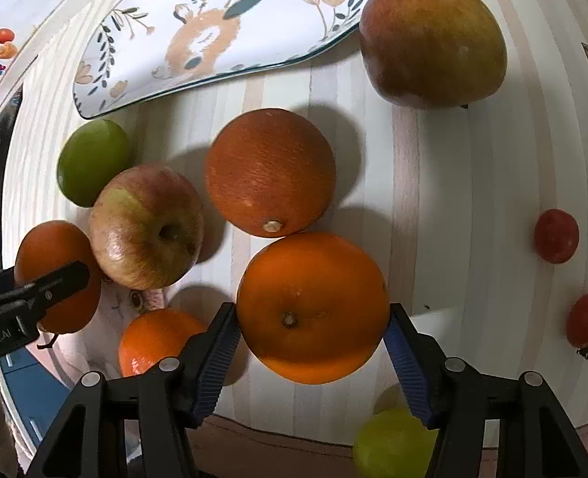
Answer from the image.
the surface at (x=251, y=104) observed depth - 148 mm.
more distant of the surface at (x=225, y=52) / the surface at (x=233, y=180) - The surface at (x=225, y=52).
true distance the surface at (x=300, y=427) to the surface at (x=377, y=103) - 186 mm.
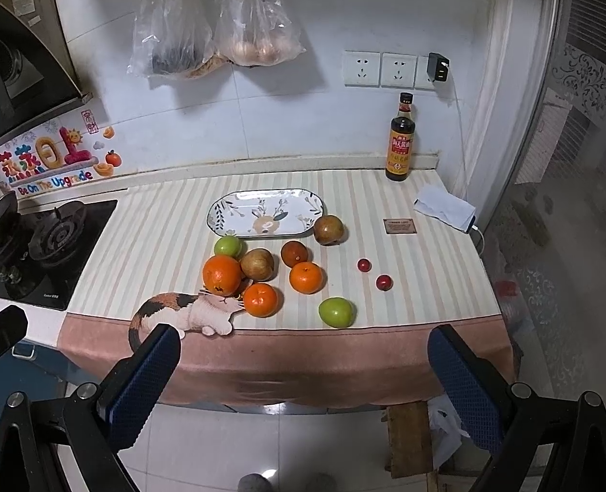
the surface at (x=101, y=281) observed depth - 597 mm.
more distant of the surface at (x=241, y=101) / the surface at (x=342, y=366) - The surface at (x=241, y=101).
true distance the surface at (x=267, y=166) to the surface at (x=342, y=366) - 561 mm.
